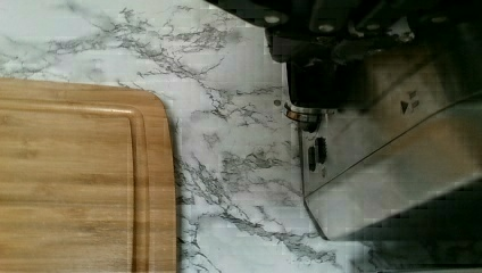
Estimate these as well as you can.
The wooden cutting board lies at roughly 22.6 cm from the camera.
